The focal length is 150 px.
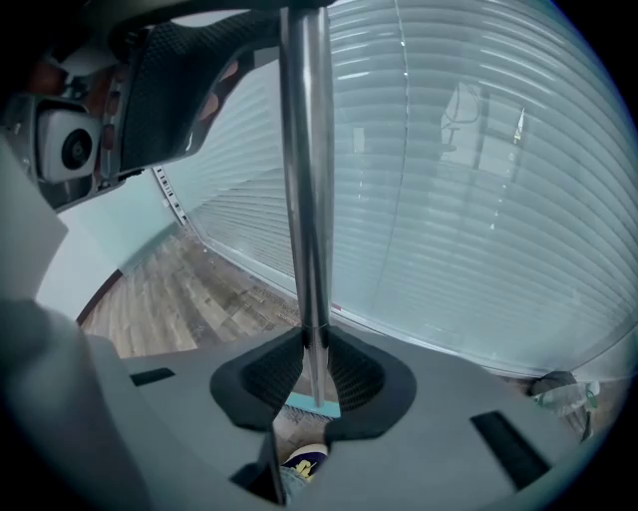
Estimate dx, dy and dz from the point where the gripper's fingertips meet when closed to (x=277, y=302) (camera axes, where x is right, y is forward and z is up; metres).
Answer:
(-0.177, 0.534, -0.175)

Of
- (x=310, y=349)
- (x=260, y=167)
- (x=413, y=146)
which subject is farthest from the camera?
(x=260, y=167)

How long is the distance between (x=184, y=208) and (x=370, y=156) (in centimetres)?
128.1

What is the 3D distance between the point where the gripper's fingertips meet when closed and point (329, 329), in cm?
1.7

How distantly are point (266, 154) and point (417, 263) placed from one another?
1.253ft

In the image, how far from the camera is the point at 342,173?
226 millimetres

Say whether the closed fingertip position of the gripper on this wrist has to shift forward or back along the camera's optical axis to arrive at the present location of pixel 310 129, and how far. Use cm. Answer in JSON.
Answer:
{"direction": "back", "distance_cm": 5.5}

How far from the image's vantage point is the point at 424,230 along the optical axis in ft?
0.709

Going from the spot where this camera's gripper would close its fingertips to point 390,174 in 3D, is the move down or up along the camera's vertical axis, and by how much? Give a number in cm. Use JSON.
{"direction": "up", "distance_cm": 16.4}

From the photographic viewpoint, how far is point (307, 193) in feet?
0.208

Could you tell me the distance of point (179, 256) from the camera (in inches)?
39.40

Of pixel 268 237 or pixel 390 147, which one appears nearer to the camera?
pixel 390 147

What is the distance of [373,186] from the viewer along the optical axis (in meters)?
0.215

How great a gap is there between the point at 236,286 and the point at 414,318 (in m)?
0.789

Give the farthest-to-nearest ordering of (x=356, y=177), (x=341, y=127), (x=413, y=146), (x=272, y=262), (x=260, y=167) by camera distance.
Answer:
(x=272, y=262)
(x=260, y=167)
(x=356, y=177)
(x=341, y=127)
(x=413, y=146)

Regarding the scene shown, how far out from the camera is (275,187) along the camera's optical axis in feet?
1.100

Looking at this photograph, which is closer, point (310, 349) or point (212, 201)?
point (310, 349)

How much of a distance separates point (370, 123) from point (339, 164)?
7.7cm

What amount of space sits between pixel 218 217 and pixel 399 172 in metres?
0.730

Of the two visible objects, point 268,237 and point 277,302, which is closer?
point 268,237

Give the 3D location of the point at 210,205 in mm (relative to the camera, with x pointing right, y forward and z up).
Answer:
(-493, 587, 213)

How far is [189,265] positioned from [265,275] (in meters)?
0.701

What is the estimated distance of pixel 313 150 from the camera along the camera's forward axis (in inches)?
2.18

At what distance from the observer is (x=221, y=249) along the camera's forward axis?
3.011 ft

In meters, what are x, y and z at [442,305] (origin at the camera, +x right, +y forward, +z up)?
(0.284, 0.280, -0.125)

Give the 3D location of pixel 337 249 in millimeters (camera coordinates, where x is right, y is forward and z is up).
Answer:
(43, 348, 6)

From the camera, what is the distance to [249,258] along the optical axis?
756 millimetres
